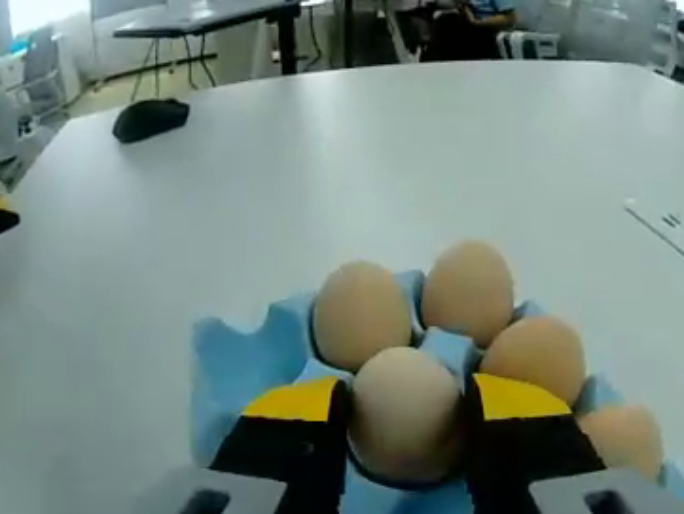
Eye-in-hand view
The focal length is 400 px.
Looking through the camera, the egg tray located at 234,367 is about 6.3 in away.
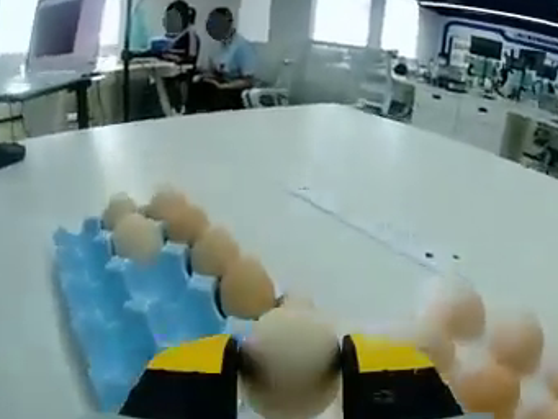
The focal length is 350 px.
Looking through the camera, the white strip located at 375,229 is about 15.8 in away.
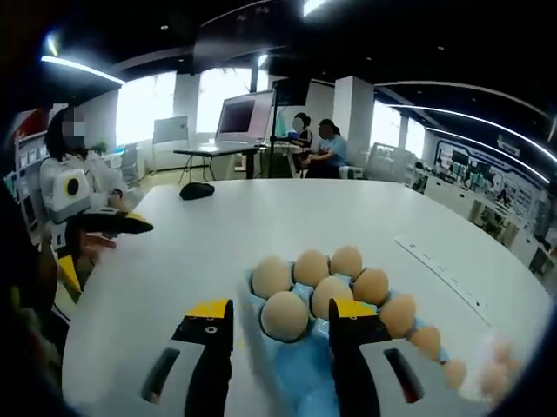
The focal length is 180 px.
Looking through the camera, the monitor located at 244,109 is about 28.0 in away.
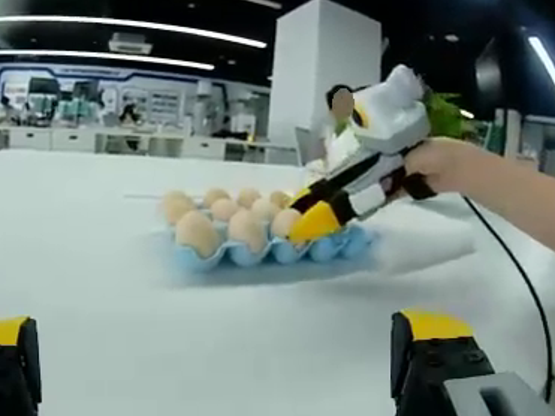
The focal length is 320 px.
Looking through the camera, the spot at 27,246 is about 9.6 in away.
